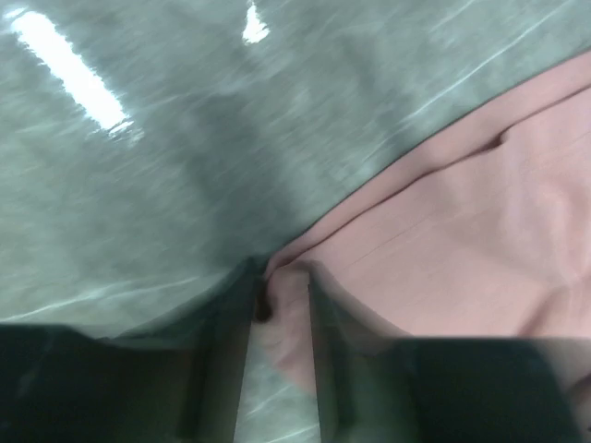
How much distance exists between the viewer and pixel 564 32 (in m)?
0.135

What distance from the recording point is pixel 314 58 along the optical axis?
119 mm

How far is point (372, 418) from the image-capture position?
43 millimetres

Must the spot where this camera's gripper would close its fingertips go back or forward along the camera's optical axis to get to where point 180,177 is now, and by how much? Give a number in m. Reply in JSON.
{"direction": "back", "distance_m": 0.022}

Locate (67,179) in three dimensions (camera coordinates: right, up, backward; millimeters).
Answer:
(-76, 15, -119)

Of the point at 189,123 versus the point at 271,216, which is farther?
the point at 271,216

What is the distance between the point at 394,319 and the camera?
188mm

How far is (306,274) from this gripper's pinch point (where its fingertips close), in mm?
14

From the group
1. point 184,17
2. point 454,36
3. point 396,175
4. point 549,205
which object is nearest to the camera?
point 184,17

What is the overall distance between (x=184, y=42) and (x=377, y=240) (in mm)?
107

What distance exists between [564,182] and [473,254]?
0.176ft

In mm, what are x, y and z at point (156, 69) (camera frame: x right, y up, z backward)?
(-42, 47, -110)

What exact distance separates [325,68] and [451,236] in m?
0.099

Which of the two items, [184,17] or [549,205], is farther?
[549,205]

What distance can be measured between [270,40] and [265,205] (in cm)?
5.8

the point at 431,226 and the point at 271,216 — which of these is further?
the point at 431,226

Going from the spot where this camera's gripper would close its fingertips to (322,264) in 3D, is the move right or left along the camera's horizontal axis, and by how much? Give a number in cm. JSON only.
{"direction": "right", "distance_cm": 1.9}

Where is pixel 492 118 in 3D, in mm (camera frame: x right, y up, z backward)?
(80, 43, -145)

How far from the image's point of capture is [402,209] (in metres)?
0.156

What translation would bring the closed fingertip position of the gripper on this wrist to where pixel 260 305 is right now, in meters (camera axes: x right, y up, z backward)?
(-0.009, -0.018, -0.009)

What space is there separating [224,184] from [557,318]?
219 mm

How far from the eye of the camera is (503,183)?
162mm

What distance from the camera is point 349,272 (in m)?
0.166

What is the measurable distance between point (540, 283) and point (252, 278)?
0.550ft

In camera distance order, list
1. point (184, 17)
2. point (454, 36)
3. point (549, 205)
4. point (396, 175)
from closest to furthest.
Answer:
point (184, 17), point (454, 36), point (396, 175), point (549, 205)

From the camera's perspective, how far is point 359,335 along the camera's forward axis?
0.074 metres

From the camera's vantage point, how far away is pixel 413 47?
125 mm
